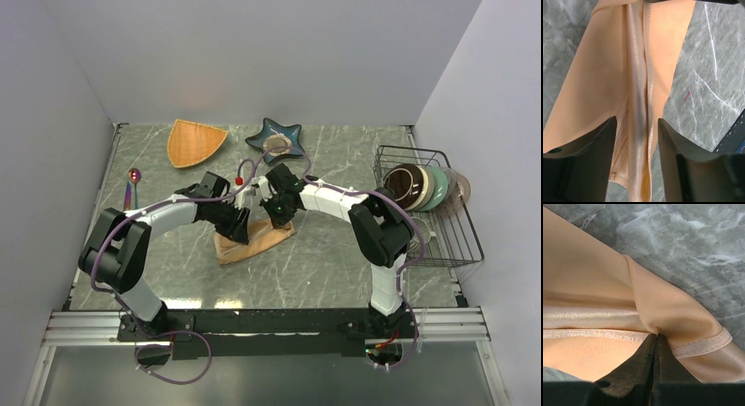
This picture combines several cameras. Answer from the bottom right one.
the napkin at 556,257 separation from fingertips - 8 cm
